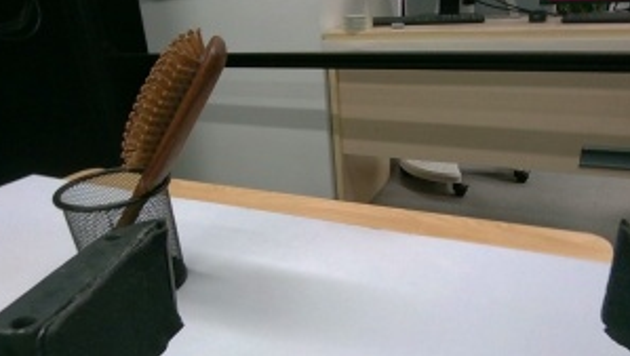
The wooden desk at 553,112 appears at a camera distance of 1.31 m.
Comparing how far pixel 481,55 and the cup at 100,207 are from the camera, the nearer is the cup at 100,207.
Measured from the camera, pixel 336,11 is 1.59 m away.
From the viewpoint of this photo, pixel 310,62 is 1.26 m away.
Of the two, pixel 76,190 and pixel 321,154, the farther is pixel 321,154.
